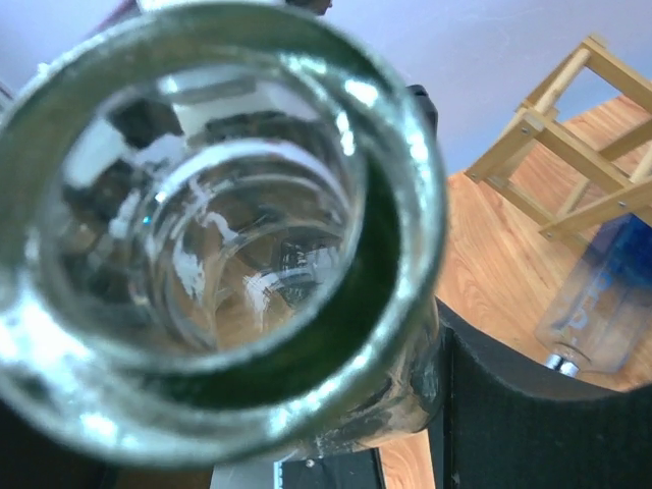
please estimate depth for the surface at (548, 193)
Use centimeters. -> about 61.0 cm
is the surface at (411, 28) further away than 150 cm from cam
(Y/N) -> N
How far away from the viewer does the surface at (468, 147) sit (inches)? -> about 29.9 in
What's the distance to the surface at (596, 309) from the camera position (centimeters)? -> about 38.1 cm
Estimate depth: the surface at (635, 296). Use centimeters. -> about 38.5 cm
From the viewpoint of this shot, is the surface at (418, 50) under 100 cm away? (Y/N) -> Y
